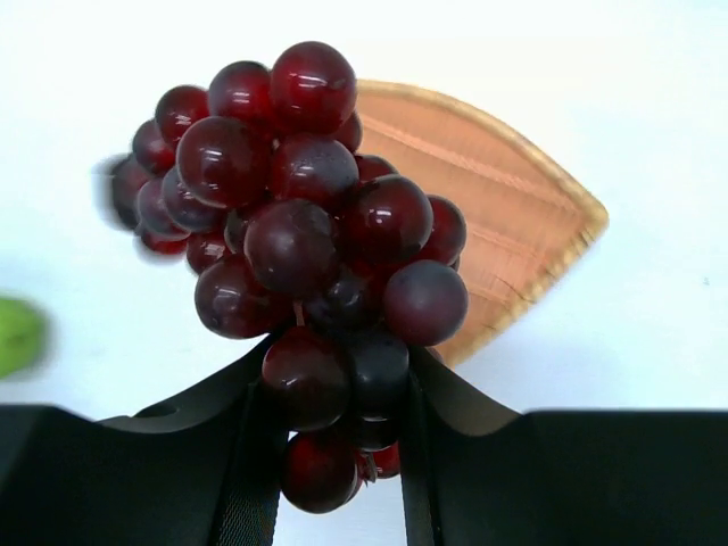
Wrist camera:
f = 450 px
the lime-green fruit forward separation from fingertips along the approach axis - 99 mm
lateral move to align with the wicker fruit bowl at <531, 216> - right 105 mm
fingertip-to-lime-green fruit lateral offset - left 251 mm
the wicker fruit bowl at <531, 216> distance along gripper axis - 115 mm
